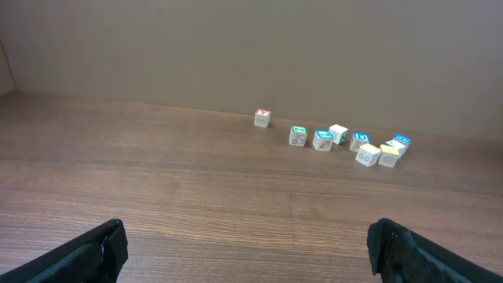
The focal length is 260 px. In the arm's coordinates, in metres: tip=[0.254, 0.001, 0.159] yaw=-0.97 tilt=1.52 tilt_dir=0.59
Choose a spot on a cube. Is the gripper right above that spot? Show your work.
Cube: at (369, 152)
Spot straight below the gripper: below the image
Error right in the image ≈ 0.238 m
Error up in the image ≈ 0.336 m
Image right, in the arm's axes = (cos(yaw), sin(yaw)) = (cos(-0.97), sin(-0.97)) = (0.565, -0.825)
Image up, in the arm's axes = (-sin(yaw), cos(yaw)) = (0.825, 0.565)
Move = error right × image right + error up × image up = 0.238 × (0.565, -0.825) + 0.336 × (0.825, 0.565) = (0.412, -0.007) m
Goal = tip + move = (0.254, 0.001) + (0.412, -0.007) = (0.666, -0.006) m
Distance to move = √(0.412² + (-0.007)²) = 0.412 m
Lined up (within 0.02 m)? 0.412 ≥ 0.02, so no
